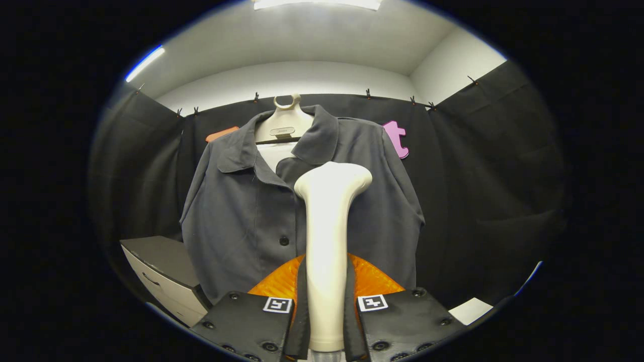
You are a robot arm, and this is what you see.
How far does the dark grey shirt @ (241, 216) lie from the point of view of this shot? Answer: 25.3 centimetres.
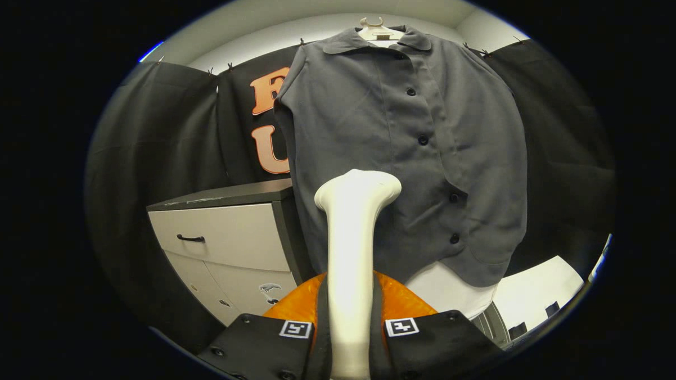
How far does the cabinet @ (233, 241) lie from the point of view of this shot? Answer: 33.4 centimetres.
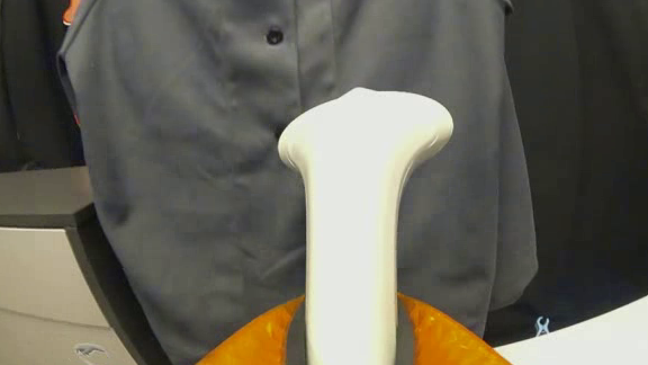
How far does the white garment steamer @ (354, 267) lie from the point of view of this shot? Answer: 11.9 centimetres.
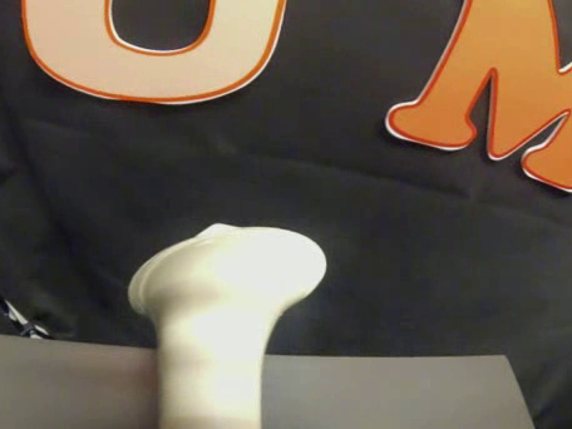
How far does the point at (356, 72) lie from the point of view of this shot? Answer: 46.0 centimetres.
